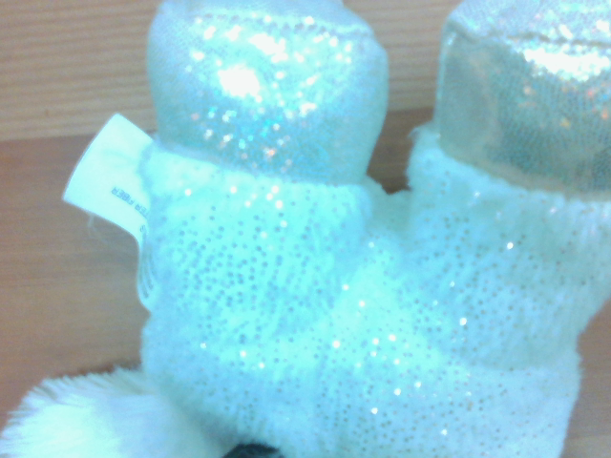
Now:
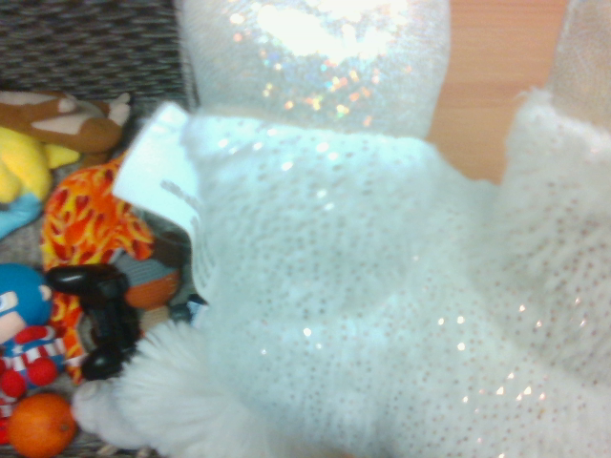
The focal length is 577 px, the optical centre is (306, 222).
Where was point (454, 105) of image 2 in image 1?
out of view
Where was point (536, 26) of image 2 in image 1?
out of view
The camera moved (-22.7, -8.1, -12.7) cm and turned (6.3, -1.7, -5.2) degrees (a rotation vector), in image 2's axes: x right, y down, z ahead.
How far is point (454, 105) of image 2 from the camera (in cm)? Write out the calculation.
In image 1: out of view, so can't triangulate
Estimated depth ≈ 31.2 cm
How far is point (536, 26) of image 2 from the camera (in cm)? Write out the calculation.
In image 1: out of view, so can't triangulate
Estimated depth ≈ 31.8 cm
